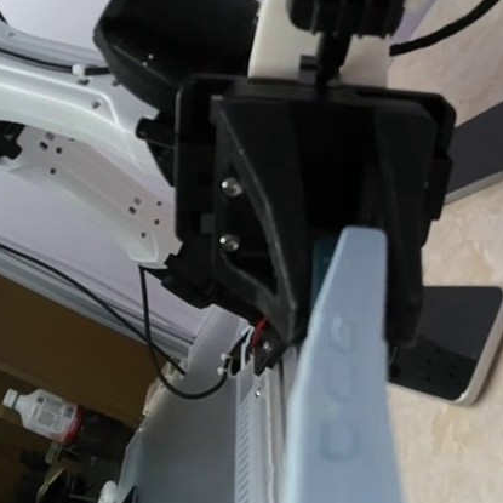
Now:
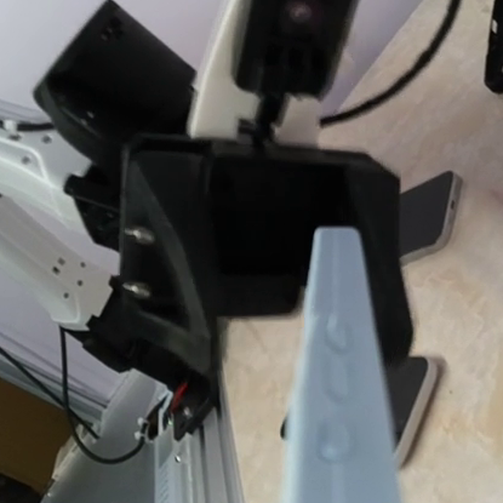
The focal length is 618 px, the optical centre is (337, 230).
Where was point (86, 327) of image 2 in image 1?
[165, 266]
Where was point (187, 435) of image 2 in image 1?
[266, 370]
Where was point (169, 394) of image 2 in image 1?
[250, 329]
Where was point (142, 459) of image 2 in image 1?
[224, 394]
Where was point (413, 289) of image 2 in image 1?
[490, 216]
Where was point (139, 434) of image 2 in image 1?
[222, 369]
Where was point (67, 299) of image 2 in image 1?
[144, 239]
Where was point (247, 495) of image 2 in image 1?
hidden
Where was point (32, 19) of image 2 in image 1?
out of view
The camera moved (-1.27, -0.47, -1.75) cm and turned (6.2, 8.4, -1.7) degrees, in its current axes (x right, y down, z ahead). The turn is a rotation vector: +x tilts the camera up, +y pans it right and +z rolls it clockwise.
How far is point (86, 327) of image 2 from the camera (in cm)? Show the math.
In image 1: (165, 266)
Lens distortion: too large to triangulate
Estimated depth: about 58.8 cm
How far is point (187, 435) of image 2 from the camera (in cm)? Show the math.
In image 1: (266, 370)
Lens distortion: too large to triangulate
Estimated depth: about 59.0 cm
